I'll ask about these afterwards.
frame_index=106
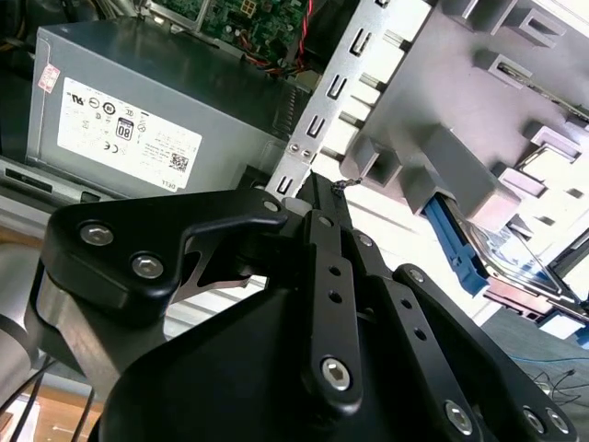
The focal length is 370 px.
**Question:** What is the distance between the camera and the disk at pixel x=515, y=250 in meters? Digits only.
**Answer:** 0.318

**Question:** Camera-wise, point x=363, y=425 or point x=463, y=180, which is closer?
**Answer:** point x=363, y=425

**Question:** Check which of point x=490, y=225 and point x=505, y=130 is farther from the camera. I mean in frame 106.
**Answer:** point x=505, y=130

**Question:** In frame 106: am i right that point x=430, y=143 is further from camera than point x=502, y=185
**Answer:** Yep

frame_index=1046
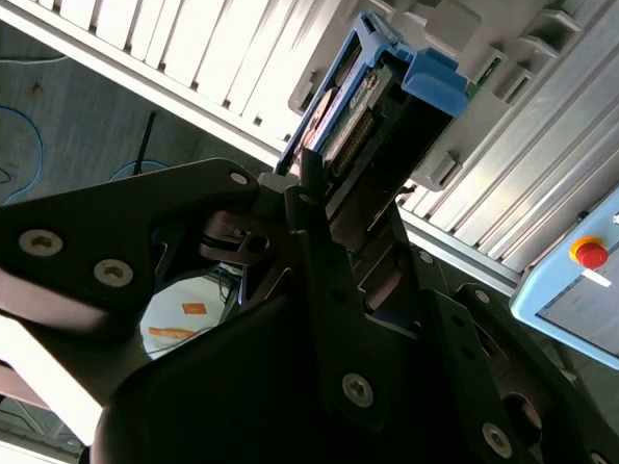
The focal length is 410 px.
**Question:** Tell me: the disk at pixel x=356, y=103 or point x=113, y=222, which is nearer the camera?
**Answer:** point x=113, y=222

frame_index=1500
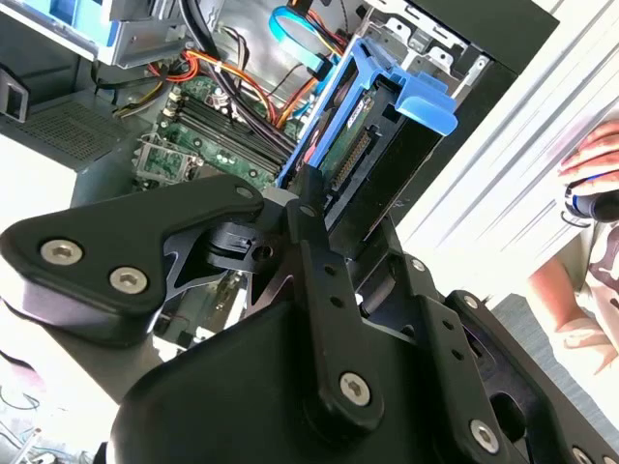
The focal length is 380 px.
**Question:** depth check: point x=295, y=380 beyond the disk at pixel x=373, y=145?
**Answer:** Nope

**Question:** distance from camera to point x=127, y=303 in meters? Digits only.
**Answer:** 0.065

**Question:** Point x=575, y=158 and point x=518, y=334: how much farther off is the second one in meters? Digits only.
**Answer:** 1.315

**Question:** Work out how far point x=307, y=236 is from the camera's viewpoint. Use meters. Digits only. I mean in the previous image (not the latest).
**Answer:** 0.100

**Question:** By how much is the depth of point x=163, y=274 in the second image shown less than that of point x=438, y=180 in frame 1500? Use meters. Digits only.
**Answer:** 0.368

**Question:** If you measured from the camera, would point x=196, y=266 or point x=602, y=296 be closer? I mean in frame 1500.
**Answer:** point x=196, y=266

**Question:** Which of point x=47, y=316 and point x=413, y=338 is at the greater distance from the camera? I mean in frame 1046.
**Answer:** point x=413, y=338

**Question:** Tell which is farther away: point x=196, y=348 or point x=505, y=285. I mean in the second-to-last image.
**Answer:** point x=505, y=285

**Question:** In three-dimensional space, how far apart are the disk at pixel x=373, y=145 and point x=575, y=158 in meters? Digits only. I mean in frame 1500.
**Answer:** 0.408

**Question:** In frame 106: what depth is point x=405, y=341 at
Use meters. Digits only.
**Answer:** 0.079

